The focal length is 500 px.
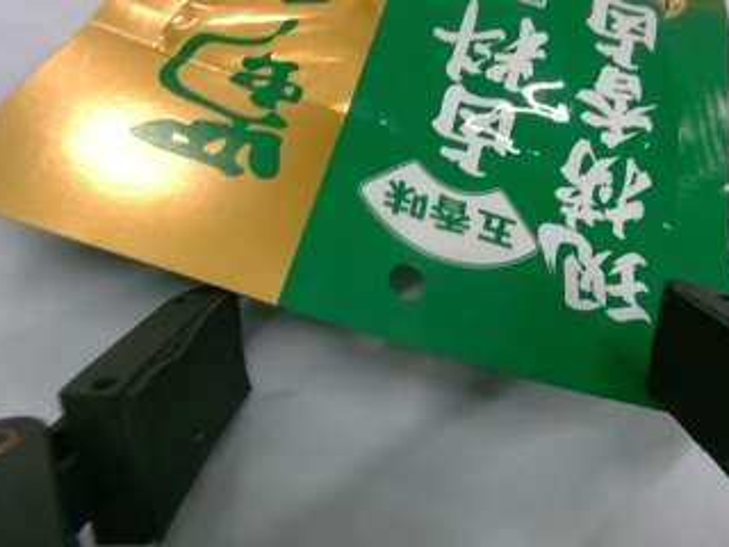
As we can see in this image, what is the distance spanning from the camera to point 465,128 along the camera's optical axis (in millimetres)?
101

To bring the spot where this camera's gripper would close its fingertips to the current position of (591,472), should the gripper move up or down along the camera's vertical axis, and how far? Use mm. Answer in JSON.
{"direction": "down", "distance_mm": 40}

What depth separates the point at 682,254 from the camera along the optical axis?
0.337 ft

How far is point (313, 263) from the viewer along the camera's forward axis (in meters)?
0.088

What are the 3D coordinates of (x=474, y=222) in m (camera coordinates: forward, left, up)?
(0.095, -0.022, 0.010)

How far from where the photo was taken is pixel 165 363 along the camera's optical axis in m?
0.068

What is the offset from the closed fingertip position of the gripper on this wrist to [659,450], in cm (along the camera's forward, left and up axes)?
(0.7, -5.7, -3.7)

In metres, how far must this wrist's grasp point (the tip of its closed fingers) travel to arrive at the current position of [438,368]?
0.015

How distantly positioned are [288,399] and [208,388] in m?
0.032

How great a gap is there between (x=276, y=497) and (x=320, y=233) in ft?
0.179

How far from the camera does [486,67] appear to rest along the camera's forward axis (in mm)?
109

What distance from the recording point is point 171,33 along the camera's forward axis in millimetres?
98

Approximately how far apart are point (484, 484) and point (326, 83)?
92 millimetres

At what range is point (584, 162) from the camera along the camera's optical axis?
10.3cm

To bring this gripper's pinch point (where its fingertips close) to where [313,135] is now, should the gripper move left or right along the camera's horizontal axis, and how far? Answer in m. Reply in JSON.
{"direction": "left", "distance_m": 0.027}

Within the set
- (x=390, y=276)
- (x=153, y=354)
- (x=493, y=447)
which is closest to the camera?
(x=153, y=354)

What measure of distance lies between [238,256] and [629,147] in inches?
3.46

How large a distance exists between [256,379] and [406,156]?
0.186ft

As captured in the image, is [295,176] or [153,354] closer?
[153,354]

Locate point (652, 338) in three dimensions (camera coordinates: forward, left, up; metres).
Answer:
(0.094, -0.057, -0.013)

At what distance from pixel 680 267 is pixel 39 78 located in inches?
5.07

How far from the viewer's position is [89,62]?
9.2 cm

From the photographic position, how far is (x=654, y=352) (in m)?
0.088

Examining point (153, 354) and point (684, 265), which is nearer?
point (153, 354)

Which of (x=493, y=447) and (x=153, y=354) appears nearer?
(x=153, y=354)

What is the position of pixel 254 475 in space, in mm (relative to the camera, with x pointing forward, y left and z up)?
(102, 22, -41)

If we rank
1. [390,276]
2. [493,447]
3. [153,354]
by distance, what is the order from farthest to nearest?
[493,447] > [390,276] > [153,354]
